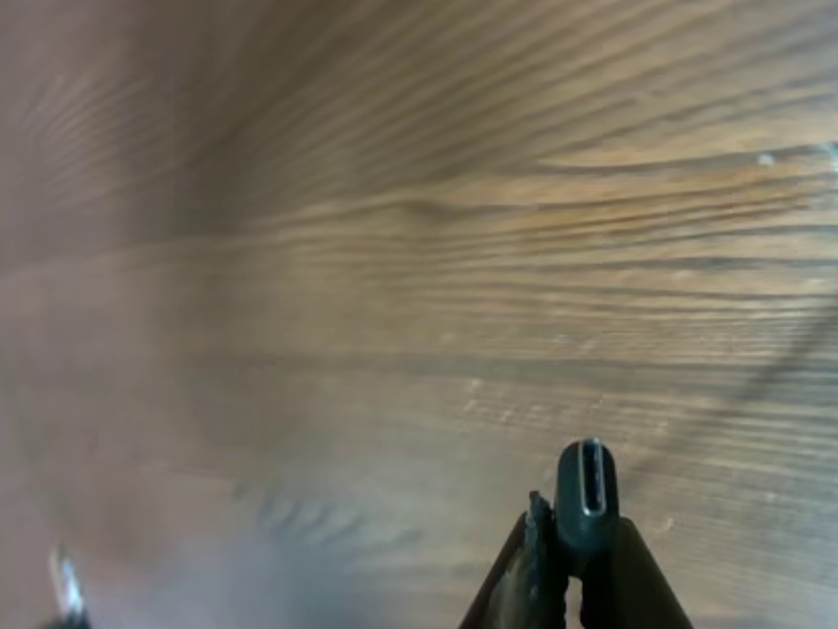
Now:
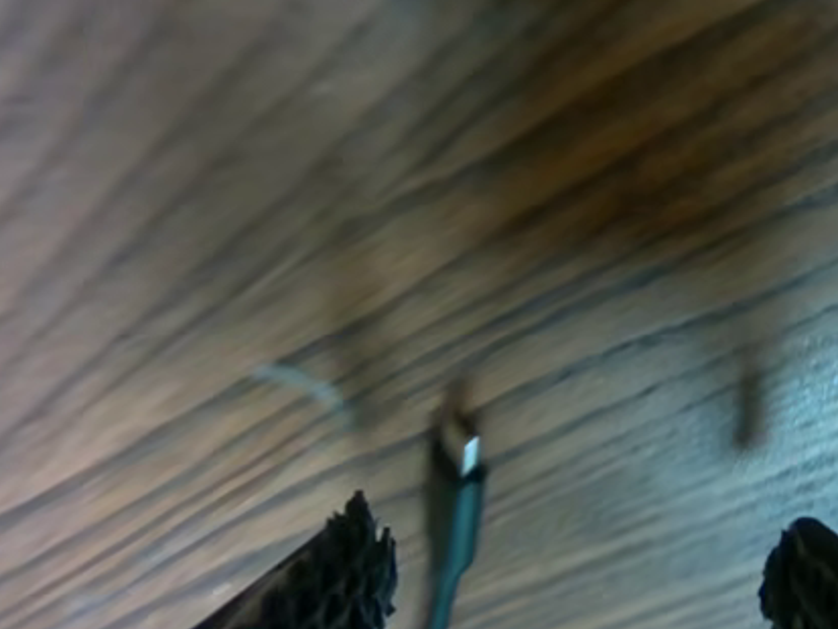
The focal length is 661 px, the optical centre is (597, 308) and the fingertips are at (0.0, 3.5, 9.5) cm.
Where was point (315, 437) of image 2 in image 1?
[820, 200]
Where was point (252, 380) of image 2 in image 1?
[810, 148]
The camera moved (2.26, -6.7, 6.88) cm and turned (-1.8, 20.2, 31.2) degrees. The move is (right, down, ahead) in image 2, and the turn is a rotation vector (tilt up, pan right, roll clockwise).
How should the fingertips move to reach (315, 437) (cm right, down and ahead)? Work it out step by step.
In image 1: (820, 200)
Lens distortion: small
With the camera's turn undone = (820, 200) rotated by (1.8, -20.2, -31.2) degrees = (501, 148)
Parallax in y = 148 − 437 = -289 px
Pixels from centre = 148 − 308 = -160 px
Depth = (focal length × move down − pixels from centre × move ahead) ÷ parallax = (661 × (-6.7) − (-160) × 6.88) ÷ (-289) = (-4428.7 − (-1100.8)) ÷ (-289) = -3327.9 ÷ (-289) = 11.5 cm
Right of the camera = (x − centre x) × depth ÷ focal length = (315 − 597) × 11.5 ÷ 661 = -4.9 cm
Down from the camera = (y − centre y) × depth ÷ focal length = (437 − 308) × 11.5 ÷ 661 = 2.2 cm
From the fingertips = (right, down, depth) − fingertips = (-4.9, 2.2, 11.5) − (0.0, 3.5, 9.5) = (-4.9, -1.3, 2.0) cm
Between the fingers? no
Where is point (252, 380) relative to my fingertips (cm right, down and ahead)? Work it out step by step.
In image 1: (810, 148)
Lens distortion: small
With the camera's turn undone = (810, 148) rotated by (1.8, -20.2, -31.2) degrees = (466, 106)
Parallax in y = 106 − 380 = -274 px
Pixels from centre = 106 − 308 = -202 px
Depth = (focal length × move down − pixels from centre × move ahead) ÷ parallax = (661 × (-6.7) − (-202) × 6.88) ÷ (-274) = (-4428.7 − (-1389.76)) ÷ (-274) = -3038.94 ÷ (-274) = 11.1 cm
Right of the camera = (x − centre x) × depth ÷ focal length = (252 − 597) × 11.1 ÷ 661 = -5.8 cm
Down from the camera = (y − centre y) × depth ÷ focal length = (380 − 308) × 11.1 ÷ 661 = 1.2 cm
From the fingertips = (right, down, depth) − fingertips = (-5.8, 1.2, 11.1) − (0.0, 3.5, 9.5) = (-5.8, -2.3, 1.6) cm
Between the fingers? no
